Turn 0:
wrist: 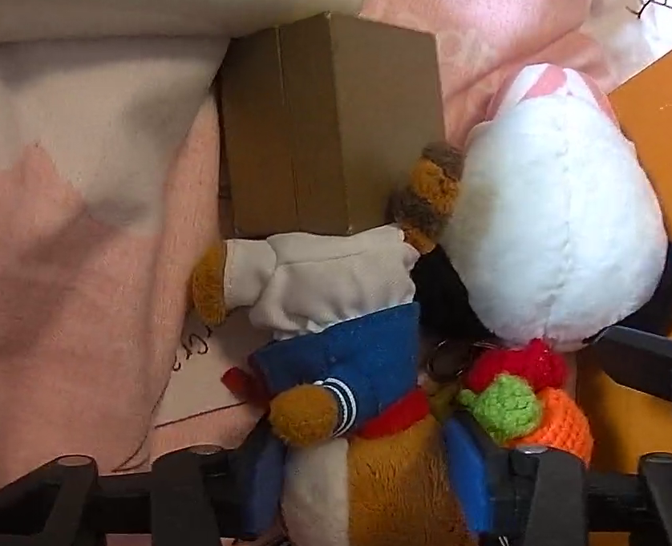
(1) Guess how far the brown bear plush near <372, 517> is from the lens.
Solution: around 13.2 cm
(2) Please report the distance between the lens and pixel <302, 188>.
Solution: around 15.6 cm
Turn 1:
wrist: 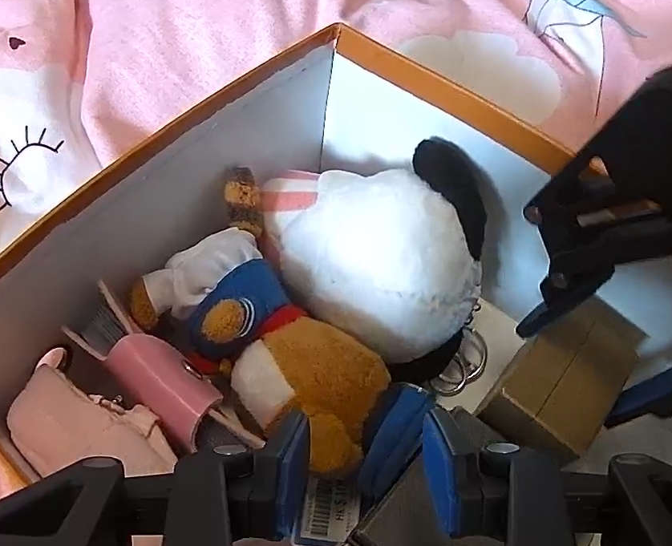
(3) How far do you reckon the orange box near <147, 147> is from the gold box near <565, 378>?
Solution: around 18.2 cm
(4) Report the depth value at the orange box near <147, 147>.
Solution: around 20.0 cm
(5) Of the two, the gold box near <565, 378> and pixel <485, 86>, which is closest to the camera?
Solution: the gold box near <565, 378>
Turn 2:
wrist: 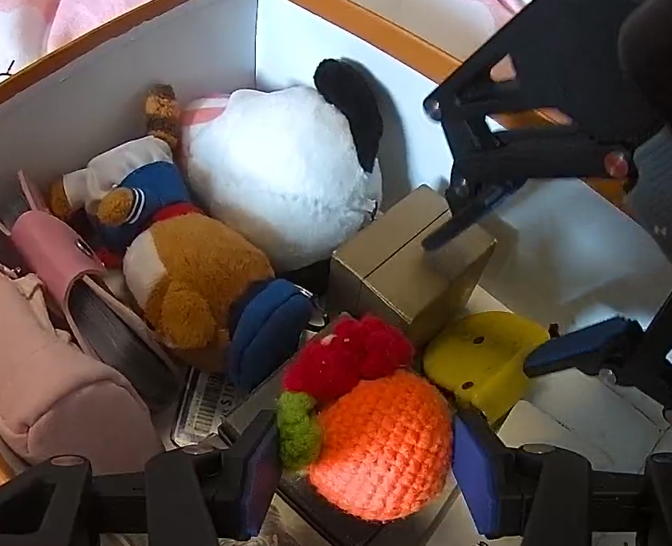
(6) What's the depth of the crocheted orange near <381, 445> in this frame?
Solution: around 13.6 cm
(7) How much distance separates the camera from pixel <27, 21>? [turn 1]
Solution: around 33.3 cm
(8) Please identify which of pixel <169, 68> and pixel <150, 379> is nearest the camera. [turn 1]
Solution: pixel <150, 379>
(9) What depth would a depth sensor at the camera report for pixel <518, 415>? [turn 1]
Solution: around 22.1 cm
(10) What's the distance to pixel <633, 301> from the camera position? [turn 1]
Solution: around 23.8 cm
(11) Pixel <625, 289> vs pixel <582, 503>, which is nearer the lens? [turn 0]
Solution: pixel <582, 503>
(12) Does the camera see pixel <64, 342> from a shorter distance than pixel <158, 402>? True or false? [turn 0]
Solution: true
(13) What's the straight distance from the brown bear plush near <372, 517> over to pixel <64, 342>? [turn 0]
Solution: around 8.0 cm
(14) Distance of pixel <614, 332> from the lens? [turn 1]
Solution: around 23.9 cm
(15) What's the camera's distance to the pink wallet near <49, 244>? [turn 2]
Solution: around 20.6 cm
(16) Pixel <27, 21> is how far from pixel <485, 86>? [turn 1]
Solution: around 29.6 cm
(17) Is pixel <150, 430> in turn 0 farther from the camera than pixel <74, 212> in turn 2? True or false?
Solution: false
